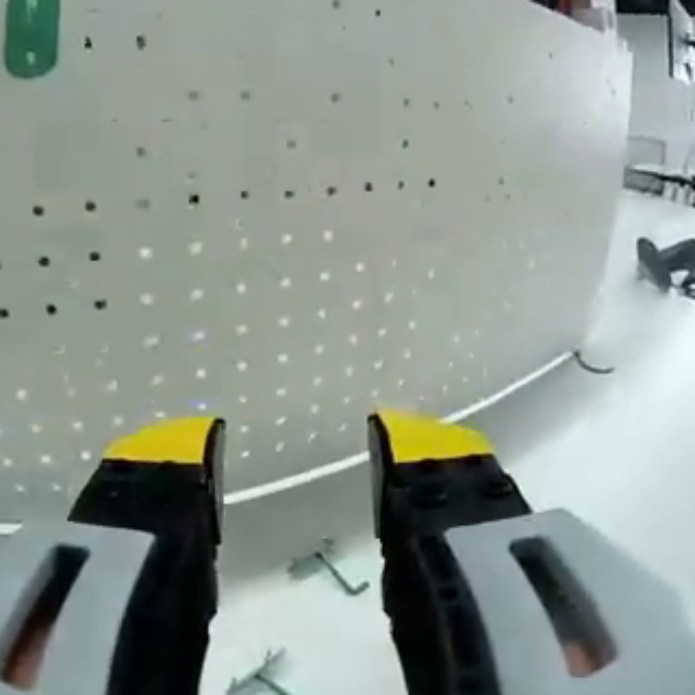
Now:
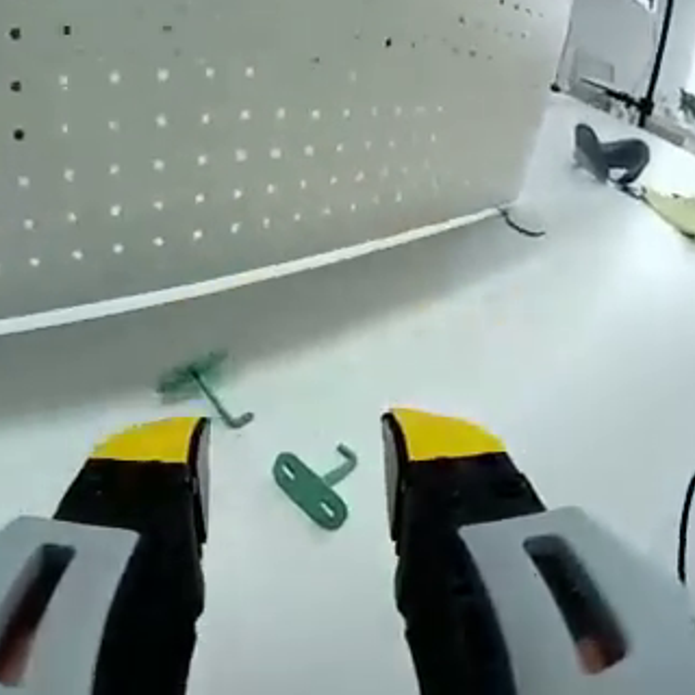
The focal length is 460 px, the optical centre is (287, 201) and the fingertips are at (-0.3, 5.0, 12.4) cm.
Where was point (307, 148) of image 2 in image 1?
[380, 331]
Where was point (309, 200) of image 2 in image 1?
[385, 377]
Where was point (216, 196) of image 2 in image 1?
[297, 386]
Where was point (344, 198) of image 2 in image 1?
[419, 369]
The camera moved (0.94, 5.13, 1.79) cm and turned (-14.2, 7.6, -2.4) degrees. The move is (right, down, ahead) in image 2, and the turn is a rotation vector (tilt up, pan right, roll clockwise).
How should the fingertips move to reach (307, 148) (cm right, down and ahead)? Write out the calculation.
Match in image 1: (380, 331)
Lens distortion: too large to triangulate
Depth by eye ≈ 30.4 cm
Right of the camera = (x − centre x) × depth / focal length = (307 − 287) × 30.4 / 460 = 1.3 cm
Down from the camera = (y − centre y) × depth / focal length = (148 − 201) × 30.4 / 460 = -3.5 cm
Offset = (right, down, depth) − fingertips = (1.3, -3.5, 30.4) − (-0.3, 5.0, 12.4) = (1.6, -8.5, 18.0) cm
Between the fingers? no
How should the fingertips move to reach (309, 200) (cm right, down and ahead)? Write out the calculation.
Match in image 1: (385, 377)
Lens distortion: too large to triangulate
Depth by eye ≈ 32.8 cm
Right of the camera = (x − centre x) × depth / focal length = (309 − 287) × 32.8 / 460 = 1.6 cm
Down from the camera = (y − centre y) × depth / focal length = (200 − 201) × 32.8 / 460 = -0.1 cm
Offset = (right, down, depth) − fingertips = (1.6, -0.1, 32.8) − (-0.3, 5.0, 12.4) = (1.9, -5.1, 20.4) cm
Between the fingers? no
